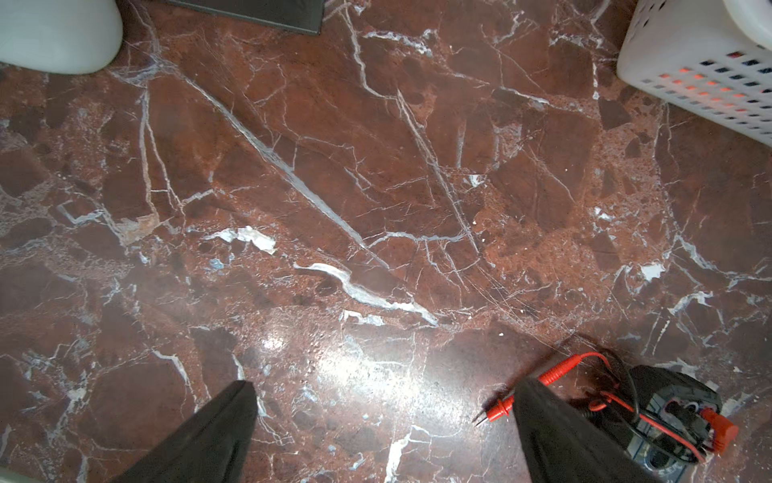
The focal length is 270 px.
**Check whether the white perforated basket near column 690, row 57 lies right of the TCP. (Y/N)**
Y

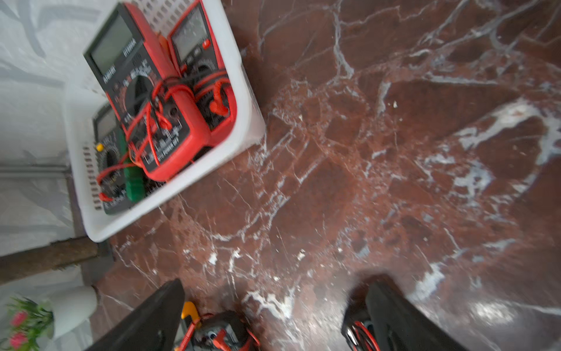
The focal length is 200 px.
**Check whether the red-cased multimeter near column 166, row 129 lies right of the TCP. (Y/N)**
N

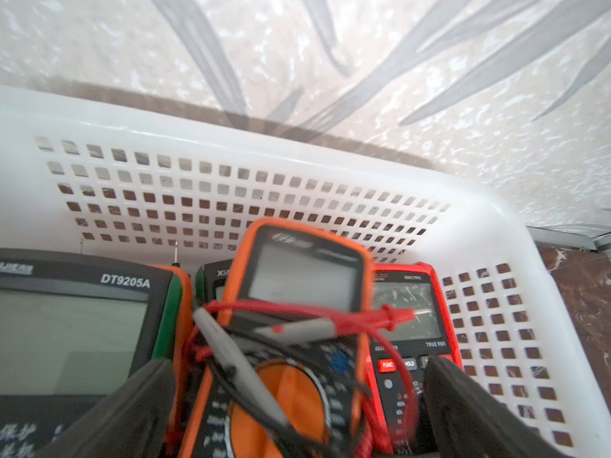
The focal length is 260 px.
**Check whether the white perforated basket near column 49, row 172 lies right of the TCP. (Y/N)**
N

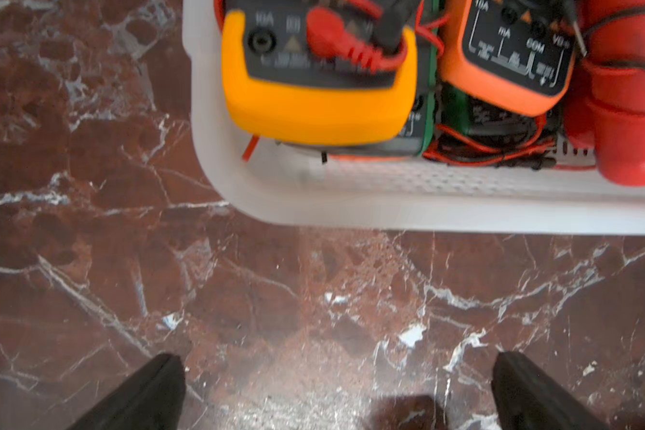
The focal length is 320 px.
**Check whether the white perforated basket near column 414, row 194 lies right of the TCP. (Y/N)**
Y

